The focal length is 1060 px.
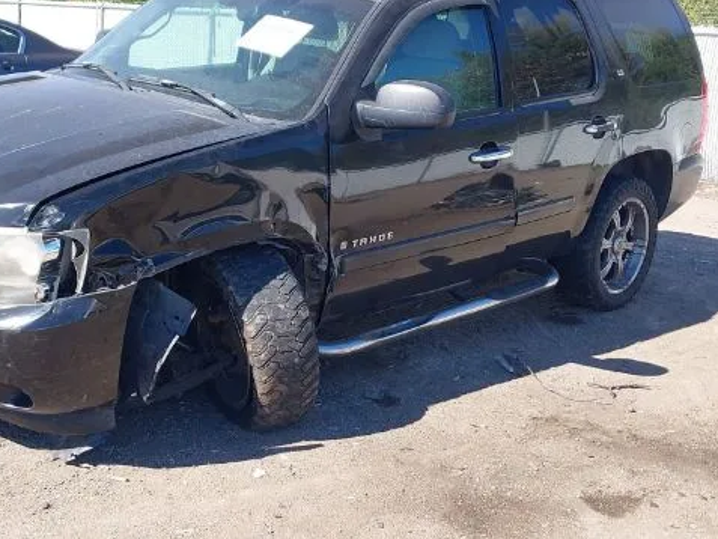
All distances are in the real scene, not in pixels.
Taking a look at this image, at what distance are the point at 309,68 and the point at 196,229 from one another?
41.3 inches

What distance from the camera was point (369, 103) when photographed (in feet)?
14.9

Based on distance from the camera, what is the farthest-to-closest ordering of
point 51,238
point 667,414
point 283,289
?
point 667,414
point 283,289
point 51,238

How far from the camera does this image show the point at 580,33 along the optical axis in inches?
232

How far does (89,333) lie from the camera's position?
3680 millimetres

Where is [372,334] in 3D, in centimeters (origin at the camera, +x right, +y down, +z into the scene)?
(6, 30, 486)

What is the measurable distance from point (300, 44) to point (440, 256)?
122cm

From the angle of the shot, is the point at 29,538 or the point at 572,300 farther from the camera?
the point at 572,300

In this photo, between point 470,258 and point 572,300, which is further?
point 572,300

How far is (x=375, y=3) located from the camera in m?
4.79

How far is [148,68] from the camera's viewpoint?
5.02m

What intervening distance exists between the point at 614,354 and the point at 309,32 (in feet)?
8.38

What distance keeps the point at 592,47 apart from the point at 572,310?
64.0 inches

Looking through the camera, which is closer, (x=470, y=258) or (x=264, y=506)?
(x=264, y=506)

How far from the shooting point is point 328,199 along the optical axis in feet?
14.6

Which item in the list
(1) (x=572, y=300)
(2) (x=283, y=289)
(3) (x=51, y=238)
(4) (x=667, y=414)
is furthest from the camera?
(1) (x=572, y=300)

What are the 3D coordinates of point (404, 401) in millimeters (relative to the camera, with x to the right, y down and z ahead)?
(208, 618, 5050)

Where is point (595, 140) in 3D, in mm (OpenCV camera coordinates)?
(1284, -706, 5908)

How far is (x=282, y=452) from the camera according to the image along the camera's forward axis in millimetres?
4393

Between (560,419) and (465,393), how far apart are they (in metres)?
0.47

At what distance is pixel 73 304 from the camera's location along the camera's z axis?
3.63m

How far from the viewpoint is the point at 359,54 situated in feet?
15.1

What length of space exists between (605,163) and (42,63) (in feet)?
22.0
